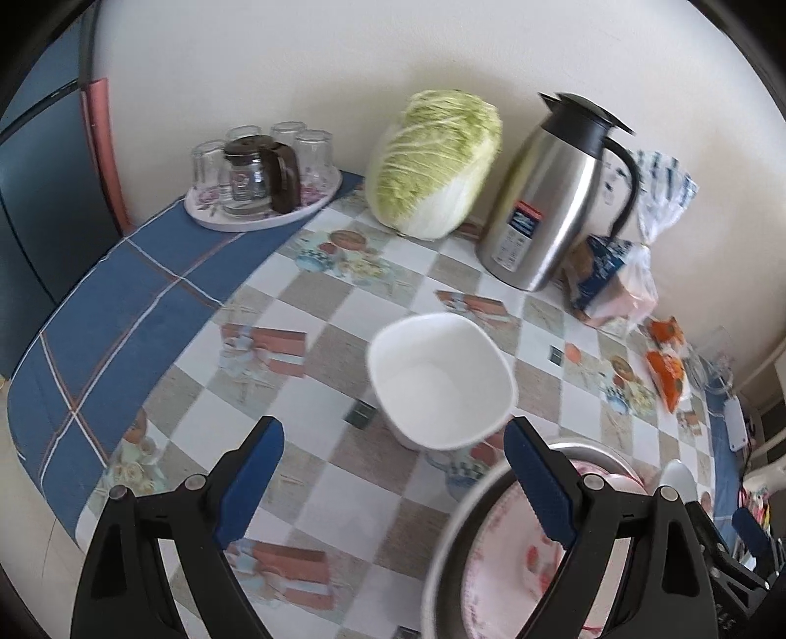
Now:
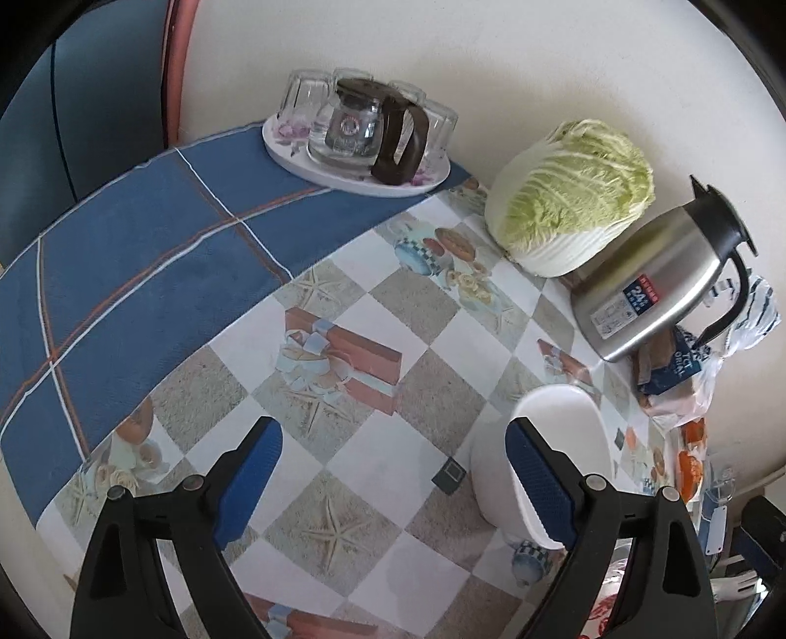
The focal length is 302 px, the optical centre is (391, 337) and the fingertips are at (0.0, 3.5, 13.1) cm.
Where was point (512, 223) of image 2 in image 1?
[382, 206]
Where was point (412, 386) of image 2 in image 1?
[317, 353]
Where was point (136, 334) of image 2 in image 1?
[127, 372]
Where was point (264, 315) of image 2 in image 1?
[207, 335]
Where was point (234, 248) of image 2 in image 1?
[180, 298]
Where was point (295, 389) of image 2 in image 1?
[233, 376]
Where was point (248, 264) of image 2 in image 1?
[191, 305]
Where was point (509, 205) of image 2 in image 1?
[376, 193]
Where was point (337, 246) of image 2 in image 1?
[250, 272]
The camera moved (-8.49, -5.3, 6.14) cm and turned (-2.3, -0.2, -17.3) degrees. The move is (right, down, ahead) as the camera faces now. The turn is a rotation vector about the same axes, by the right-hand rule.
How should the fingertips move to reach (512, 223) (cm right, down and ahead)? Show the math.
Same point in image 1: (382, 206)
Lens distortion: too large to triangulate
Estimated depth: about 28.6 cm
Right of the camera: about 12.8 cm
Down from the camera: about -12.1 cm
Offset = (right, down, depth) - fingertips = (12.8, -12.1, 28.6) - (0.0, 3.5, 13.1) = (12.8, -15.6, 15.5) cm
Would the fingertips close on that exact spot? no
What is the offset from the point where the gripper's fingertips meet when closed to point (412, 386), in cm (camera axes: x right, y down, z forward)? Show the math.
Same point in image 1: (317, 353)
Lens distortion: small
Corrected for the turn = (317, 353) rotated by (2.3, 0.2, 17.3) degrees = (318, 318)
Disparity in x = 318 - 412 = -94 px
Pixels from centre = 318 - 391 = -73 px
Depth = (focal length * move right - pixels from centre * move ahead) / disparity = (302 * (-8.49) - (-73) * 6.14) / (-94) = (-2563.98 - (-448.22)) / (-94) = -2115.76 / (-94) = 22.5 cm
Right of the camera = (x - centre x) * depth / focal length = (412 - 391) * 22.5 / 302 = 1.6 cm
Down from the camera = (y - centre y) * depth / focal length = (386 - 337) * 22.5 / 302 = 3.7 cm
Offset = (right, down, depth) - fingertips = (1.6, 3.7, 22.5) - (0.0, 3.5, 13.1) = (1.6, 0.2, 9.4) cm
Would the fingertips close on that exact spot? no
